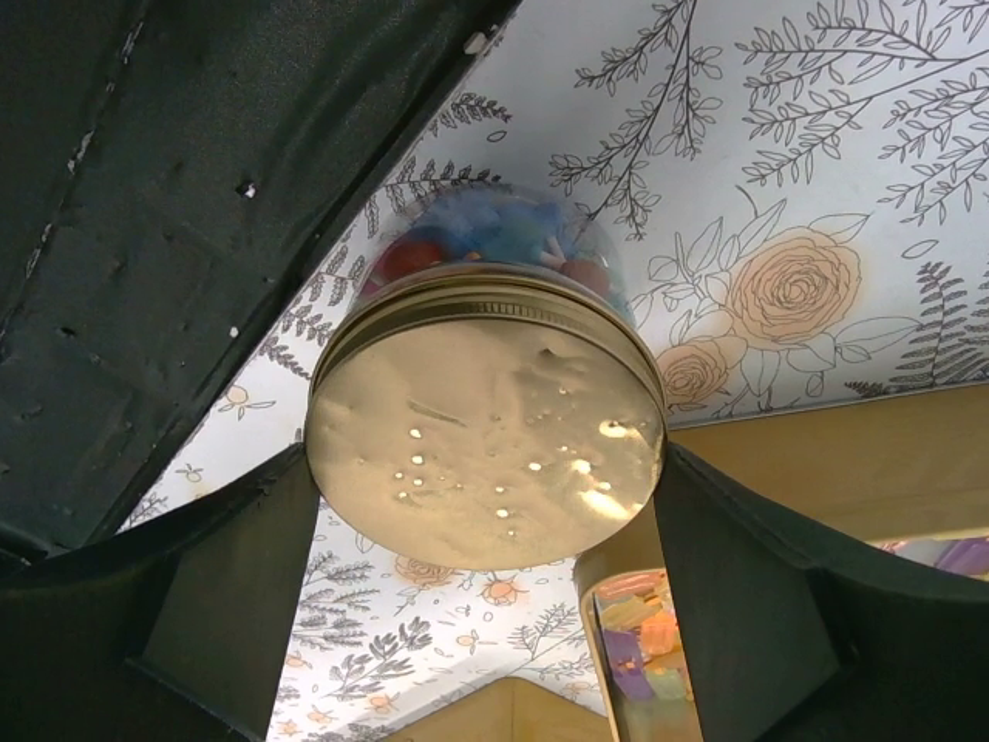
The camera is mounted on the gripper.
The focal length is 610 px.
How wide is the round gold lid, for grasping purposes? Tell me briefly. Answer: 7.5 cm
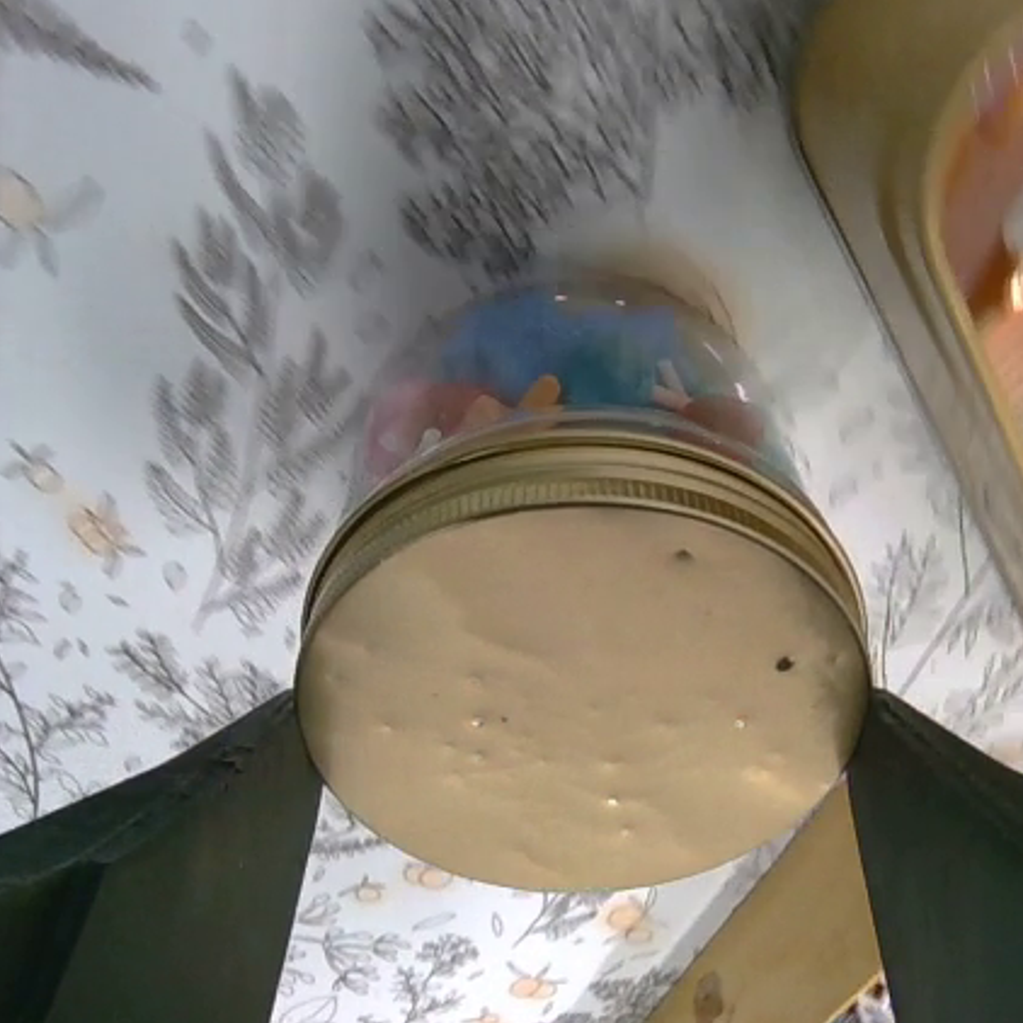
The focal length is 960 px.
How wide is the lid at [583, 675], for grasping purposes? Tell me briefly. Answer: 7.5 cm
